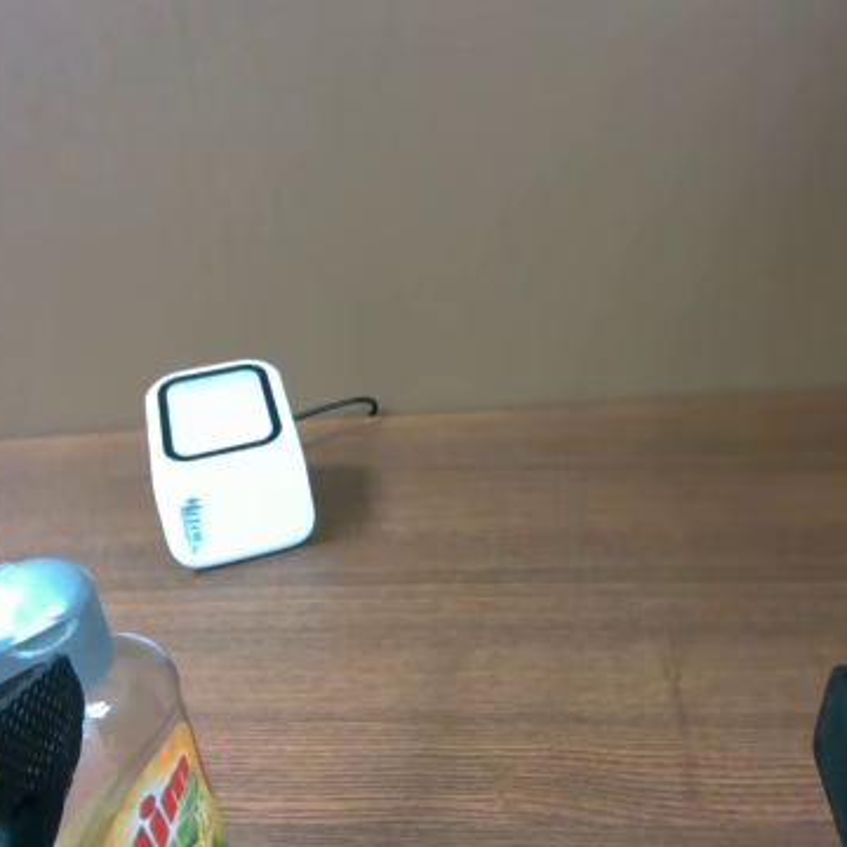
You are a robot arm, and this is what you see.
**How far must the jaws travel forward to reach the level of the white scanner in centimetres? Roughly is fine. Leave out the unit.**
32

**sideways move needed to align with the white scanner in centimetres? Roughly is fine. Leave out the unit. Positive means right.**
-13

